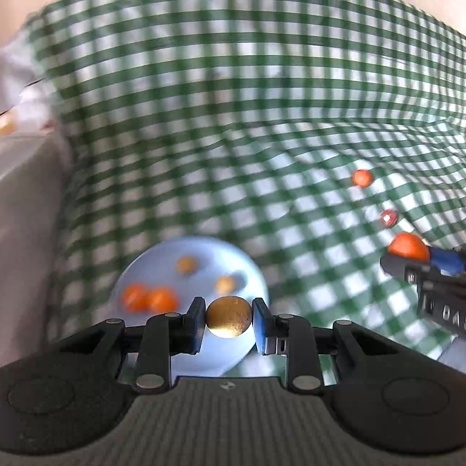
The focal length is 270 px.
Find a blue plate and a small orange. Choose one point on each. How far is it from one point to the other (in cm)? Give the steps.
Blue plate: pixel (218, 257), depth ≈ 37.8 cm
Small orange: pixel (162, 300), depth ≈ 31.4 cm
Gap in the image plane ≈ 8.2 cm
Depth gap = 37.8 - 31.4 = 6.4 cm
Distance = √(gap in the image plane² + depth gap²) = √(8.2² + 6.4²) = 10.4 cm
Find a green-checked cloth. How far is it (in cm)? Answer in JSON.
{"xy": [230, 120], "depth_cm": 59.5}
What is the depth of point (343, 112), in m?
0.64
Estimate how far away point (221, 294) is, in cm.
34.6
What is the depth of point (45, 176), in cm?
36.1
